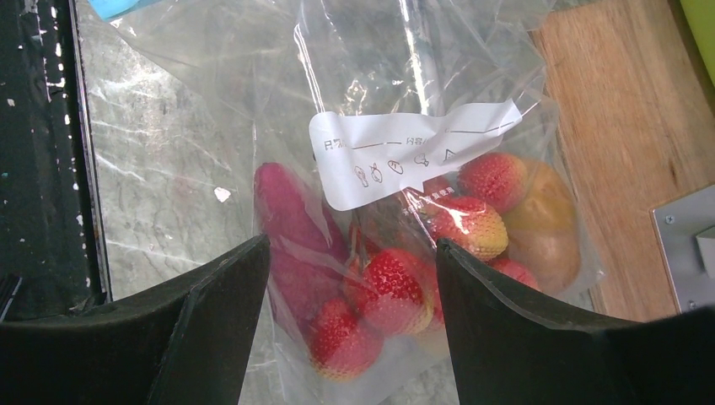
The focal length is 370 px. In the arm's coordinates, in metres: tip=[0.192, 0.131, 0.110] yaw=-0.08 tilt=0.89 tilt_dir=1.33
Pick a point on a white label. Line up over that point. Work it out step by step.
White label: at (380, 152)
Where the gripper would land: (341, 240)
Offset right in the picture ≈ 0.017 m
Offset up in the picture ≈ 0.041 m
Picture right, in the arm's axes = (cos(yaw), sin(yaw)) = (cos(-0.08), sin(-0.08)) = (0.997, -0.080)
Picture up, in the arm's axes = (-sin(yaw), cos(yaw)) = (0.080, 0.997)
Move = offset right × picture right + offset up × picture up = 0.017 × (0.997, -0.080) + 0.041 × (0.080, 0.997) = (0.020, 0.040) m
Goal = tip + move = (0.192, 0.131) + (0.020, 0.040) = (0.212, 0.171) m
Distance to move = √(0.020² + 0.040²) = 0.045 m
Lined up before the move (within 0.02 m)? 0.045 ≥ 0.02, so no
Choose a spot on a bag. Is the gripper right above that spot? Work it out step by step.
Bag: at (326, 73)
Where the gripper would land: (341, 240)
Offset right in the picture ≈ 0.000 m
Offset up in the picture ≈ 0.106 m
Picture right, in the arm's axes = (cos(yaw), sin(yaw)) = (cos(-0.08), sin(-0.08)) = (0.997, -0.080)
Picture up, in the arm's axes = (-sin(yaw), cos(yaw)) = (0.080, 0.997)
Move = offset right × picture right + offset up × picture up = 0.000 × (0.997, -0.080) + 0.106 × (0.080, 0.997) = (0.008, 0.106) m
Goal = tip + move = (0.192, 0.131) + (0.008, 0.106) = (0.200, 0.237) m
Distance to move = √(0.008² + 0.106²) = 0.106 m
Lined up (within 0.02 m)? 0.106 ≥ 0.02, so no
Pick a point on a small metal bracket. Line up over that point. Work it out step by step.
Small metal bracket: at (684, 218)
Where the gripper would land: (341, 240)
Offset right in the picture ≈ 0.290 m
Offset up in the picture ≈ 0.005 m
Picture right, in the arm's axes = (cos(yaw), sin(yaw)) = (cos(-0.08), sin(-0.08)) = (0.997, -0.080)
Picture up, in the arm's axes = (-sin(yaw), cos(yaw)) = (0.080, 0.997)
Move = offset right × picture right + offset up × picture up = 0.290 × (0.997, -0.080) + 0.005 × (0.080, 0.997) = (0.290, -0.018) m
Goal = tip + move = (0.192, 0.131) + (0.290, -0.018) = (0.482, 0.113) m
Distance to move = √(0.290² + (-0.018)²) = 0.291 m
Lined up before the move (within 0.02 m)? 0.291 ≥ 0.02, so no
